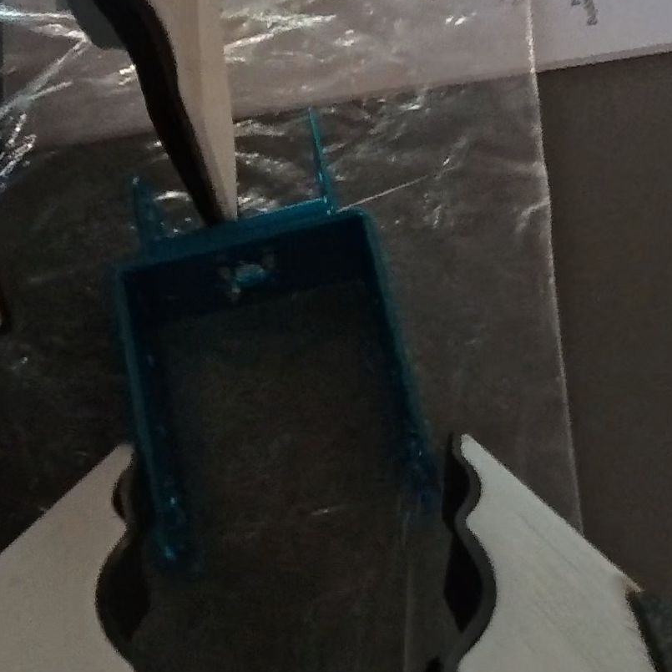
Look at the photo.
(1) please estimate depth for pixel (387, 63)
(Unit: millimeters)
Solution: 201
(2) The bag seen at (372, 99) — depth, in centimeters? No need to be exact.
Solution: 20
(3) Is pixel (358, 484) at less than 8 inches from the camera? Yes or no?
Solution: Yes.
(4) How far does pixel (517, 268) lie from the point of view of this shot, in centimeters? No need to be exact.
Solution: 17
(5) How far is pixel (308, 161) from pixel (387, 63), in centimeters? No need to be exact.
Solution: 3
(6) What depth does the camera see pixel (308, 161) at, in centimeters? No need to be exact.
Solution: 19
